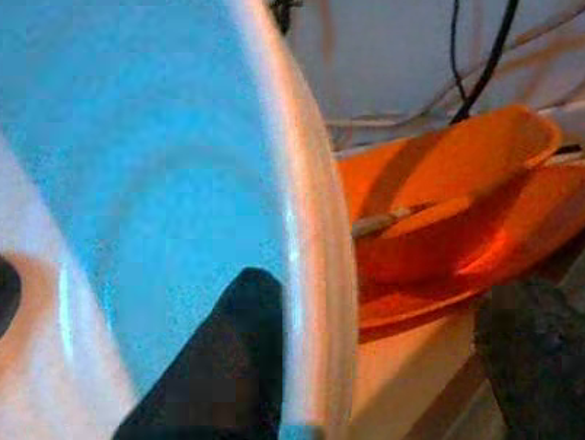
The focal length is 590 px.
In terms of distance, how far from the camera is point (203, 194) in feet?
0.418

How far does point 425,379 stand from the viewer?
25.8cm

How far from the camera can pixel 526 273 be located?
292 mm

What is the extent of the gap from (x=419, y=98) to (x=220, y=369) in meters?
0.477

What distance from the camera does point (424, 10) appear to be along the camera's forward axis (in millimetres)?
479

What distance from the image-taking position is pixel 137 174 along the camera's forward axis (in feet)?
0.458

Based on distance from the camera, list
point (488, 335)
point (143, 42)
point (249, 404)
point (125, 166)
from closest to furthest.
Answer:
point (249, 404) < point (488, 335) < point (143, 42) < point (125, 166)

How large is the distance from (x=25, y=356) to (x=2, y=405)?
0.041ft

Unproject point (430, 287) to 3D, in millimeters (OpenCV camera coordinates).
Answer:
(78, 38, 324)

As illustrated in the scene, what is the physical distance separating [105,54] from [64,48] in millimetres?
11

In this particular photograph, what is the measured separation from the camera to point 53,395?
0.145 metres

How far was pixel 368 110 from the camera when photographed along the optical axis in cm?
57.1

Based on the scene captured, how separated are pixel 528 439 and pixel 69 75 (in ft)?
0.388

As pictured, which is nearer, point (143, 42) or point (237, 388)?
point (237, 388)

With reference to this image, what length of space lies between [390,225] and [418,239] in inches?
0.76

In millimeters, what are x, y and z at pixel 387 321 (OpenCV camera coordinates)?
(50, 53, 302)

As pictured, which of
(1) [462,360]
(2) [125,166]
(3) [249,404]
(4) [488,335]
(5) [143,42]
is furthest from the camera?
(1) [462,360]

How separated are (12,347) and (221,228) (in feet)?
0.225

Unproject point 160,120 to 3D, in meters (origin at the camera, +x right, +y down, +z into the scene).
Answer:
(-0.028, -0.021, 0.128)

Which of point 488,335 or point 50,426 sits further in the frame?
point 50,426

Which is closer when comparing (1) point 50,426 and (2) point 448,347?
(1) point 50,426

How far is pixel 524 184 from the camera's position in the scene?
28.9 centimetres

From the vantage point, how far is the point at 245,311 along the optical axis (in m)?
0.080
